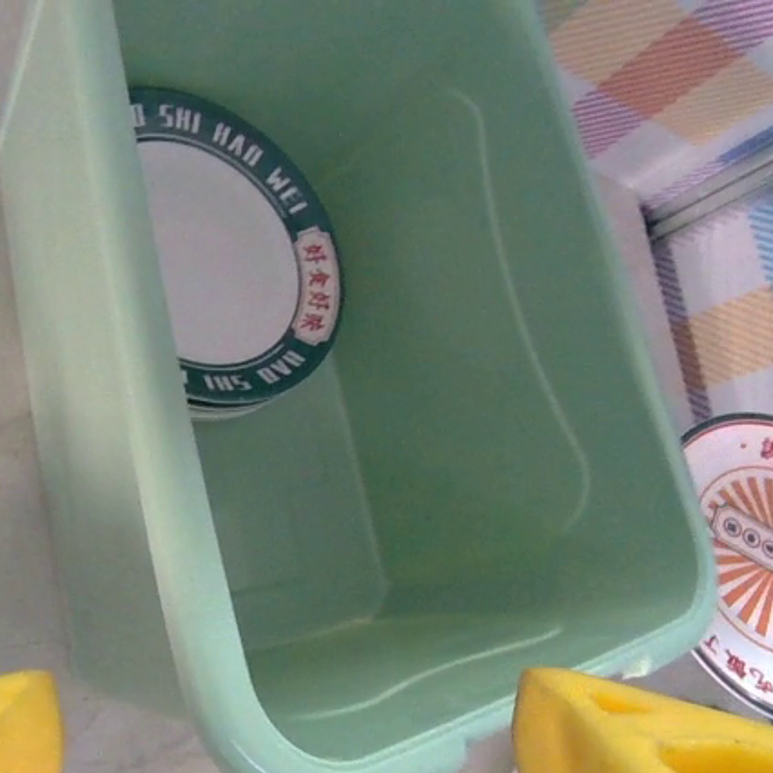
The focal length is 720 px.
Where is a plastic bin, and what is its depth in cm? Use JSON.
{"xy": [325, 576], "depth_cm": 42.8}
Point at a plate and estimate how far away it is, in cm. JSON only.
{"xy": [249, 262], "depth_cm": 41.2}
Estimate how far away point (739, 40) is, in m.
0.61
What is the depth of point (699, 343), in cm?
81.4
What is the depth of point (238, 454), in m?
0.42
